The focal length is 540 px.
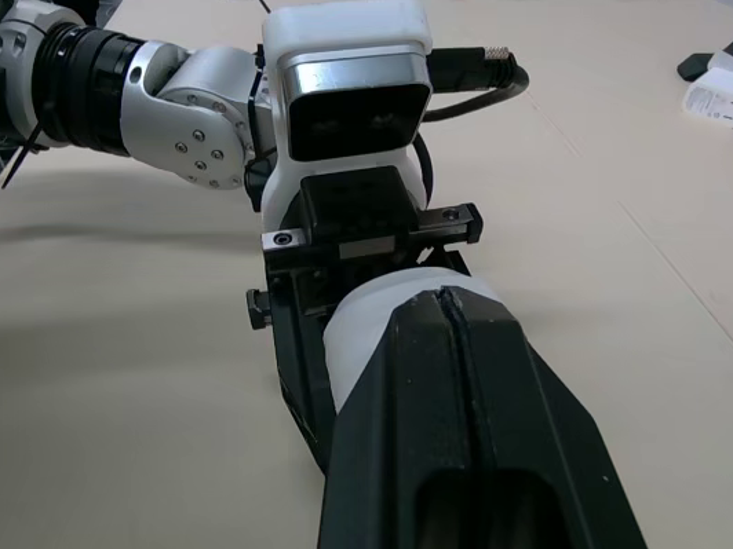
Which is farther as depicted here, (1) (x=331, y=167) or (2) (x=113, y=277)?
(2) (x=113, y=277)

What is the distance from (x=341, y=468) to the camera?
62 millimetres

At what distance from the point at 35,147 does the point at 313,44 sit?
0.203 meters

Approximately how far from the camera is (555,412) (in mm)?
65

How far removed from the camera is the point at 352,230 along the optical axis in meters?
0.171

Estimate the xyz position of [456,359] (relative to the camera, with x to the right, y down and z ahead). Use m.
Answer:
(0.012, 0.011, 0.070)

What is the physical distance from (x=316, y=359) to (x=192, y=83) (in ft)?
0.501

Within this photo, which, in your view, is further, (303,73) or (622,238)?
(622,238)

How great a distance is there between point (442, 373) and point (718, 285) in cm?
28.3

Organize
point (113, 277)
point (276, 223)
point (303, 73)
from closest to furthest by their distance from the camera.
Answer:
point (303, 73) < point (276, 223) < point (113, 277)

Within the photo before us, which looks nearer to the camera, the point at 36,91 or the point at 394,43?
the point at 394,43

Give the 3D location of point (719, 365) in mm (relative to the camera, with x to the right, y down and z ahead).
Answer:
(166, 43, 245)

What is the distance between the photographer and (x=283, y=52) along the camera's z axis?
0.146m

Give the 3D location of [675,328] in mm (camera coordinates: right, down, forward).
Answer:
(155, 27, 262)

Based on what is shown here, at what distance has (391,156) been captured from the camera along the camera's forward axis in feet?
0.580

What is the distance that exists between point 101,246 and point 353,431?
0.272 metres

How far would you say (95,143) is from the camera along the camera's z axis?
0.874 feet

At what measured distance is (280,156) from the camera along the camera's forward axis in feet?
0.581

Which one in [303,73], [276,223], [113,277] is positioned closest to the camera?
[303,73]

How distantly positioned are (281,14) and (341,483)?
13.1cm

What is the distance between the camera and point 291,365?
0.533 feet

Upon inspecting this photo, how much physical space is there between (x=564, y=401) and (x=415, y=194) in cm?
14.2

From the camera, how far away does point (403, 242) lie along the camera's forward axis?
0.178 metres
